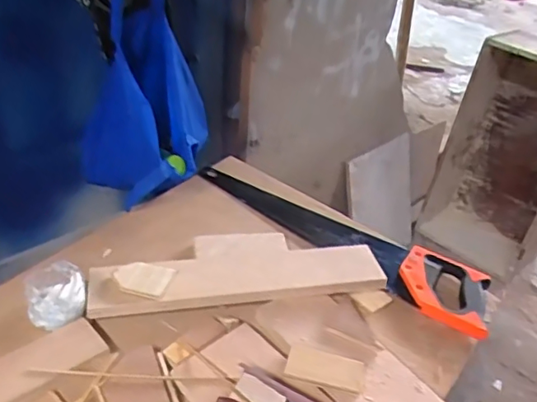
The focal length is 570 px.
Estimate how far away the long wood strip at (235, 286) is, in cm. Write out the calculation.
Opposite edges: (87, 294), (379, 265)
Real size ≈ 40.2 cm
Size in pixels = sqrt((379 - 87)^2 + (294 - 265)^2) = 293 px
Distance = focal length * real size / size in pixels = 570 * 40.2 / 293 = 78.2 cm
